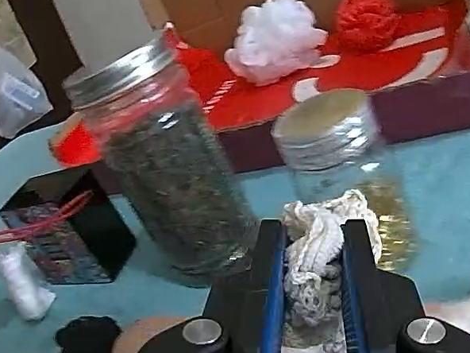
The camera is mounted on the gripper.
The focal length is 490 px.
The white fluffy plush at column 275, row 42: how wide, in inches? About 3.8 inches
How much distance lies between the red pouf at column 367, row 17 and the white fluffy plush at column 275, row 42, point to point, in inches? About 3.5 inches
